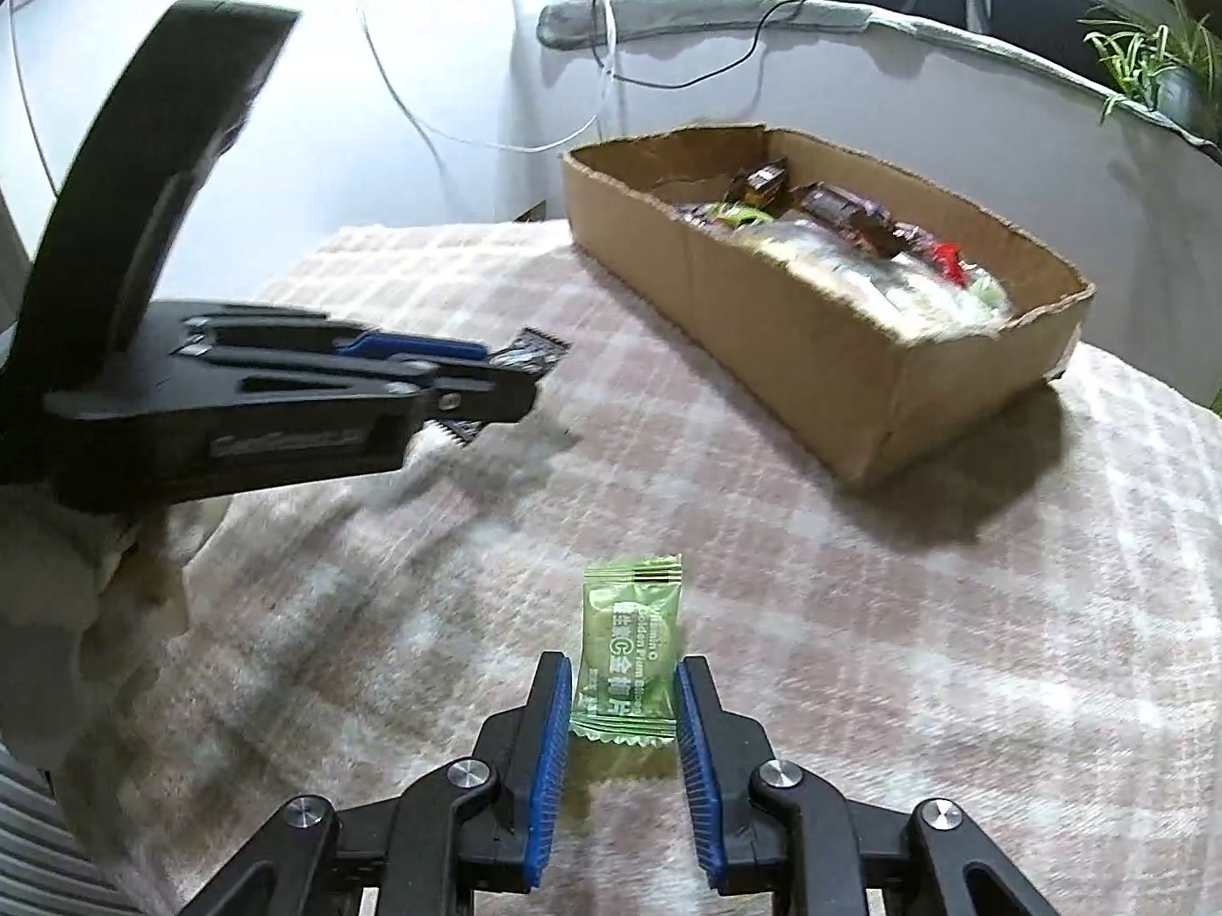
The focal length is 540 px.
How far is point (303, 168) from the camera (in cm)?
35.5
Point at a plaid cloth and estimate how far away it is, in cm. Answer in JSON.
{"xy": [1062, 623], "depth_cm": 13.4}
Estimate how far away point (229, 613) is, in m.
0.165
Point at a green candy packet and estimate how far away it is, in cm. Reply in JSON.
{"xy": [624, 702], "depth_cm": 11.6}
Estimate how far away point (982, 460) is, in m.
0.177
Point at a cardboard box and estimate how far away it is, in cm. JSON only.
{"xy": [868, 401], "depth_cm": 14.4}
